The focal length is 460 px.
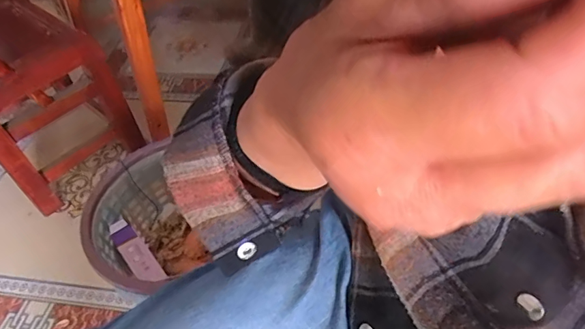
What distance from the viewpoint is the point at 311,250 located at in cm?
40.3

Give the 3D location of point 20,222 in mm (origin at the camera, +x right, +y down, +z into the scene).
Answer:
(-646, 138, 1083)

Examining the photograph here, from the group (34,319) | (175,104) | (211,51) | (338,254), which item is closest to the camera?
(338,254)

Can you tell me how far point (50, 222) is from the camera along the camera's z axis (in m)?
1.122

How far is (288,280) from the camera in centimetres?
38.7

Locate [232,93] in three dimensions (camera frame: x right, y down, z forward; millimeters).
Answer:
(-35, -41, 268)

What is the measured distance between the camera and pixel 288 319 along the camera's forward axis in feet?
1.223

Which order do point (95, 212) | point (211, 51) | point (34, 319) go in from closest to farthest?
point (95, 212) < point (34, 319) < point (211, 51)

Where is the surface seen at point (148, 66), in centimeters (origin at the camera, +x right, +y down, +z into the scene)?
(-32.3, -21.9, 102.3)

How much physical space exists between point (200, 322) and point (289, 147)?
0.739 feet

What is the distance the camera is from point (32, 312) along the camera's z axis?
900 mm

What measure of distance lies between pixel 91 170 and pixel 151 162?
0.495 meters

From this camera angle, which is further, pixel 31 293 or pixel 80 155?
pixel 80 155

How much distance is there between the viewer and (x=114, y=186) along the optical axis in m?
0.737

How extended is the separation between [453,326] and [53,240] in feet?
3.690

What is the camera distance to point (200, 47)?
1609 millimetres

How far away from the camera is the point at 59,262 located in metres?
1.160

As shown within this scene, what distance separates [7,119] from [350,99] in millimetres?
1036

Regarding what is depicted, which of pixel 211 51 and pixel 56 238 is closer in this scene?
pixel 56 238

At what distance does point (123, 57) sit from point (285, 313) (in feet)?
5.006

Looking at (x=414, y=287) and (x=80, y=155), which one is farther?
(x=80, y=155)

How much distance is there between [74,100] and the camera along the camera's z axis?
1.027m

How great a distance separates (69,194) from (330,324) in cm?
99.3
